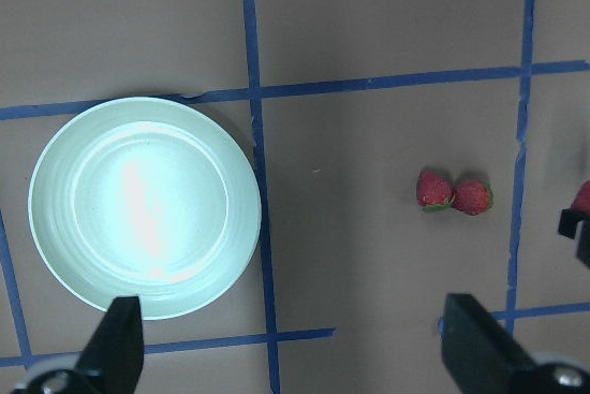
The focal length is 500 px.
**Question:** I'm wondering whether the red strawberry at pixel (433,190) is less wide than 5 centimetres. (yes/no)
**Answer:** yes

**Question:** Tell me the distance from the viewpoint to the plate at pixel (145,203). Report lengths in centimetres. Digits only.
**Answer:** 44.6

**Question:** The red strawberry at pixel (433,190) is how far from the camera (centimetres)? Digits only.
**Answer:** 43.7

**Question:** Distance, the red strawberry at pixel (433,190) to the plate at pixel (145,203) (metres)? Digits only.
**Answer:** 0.254

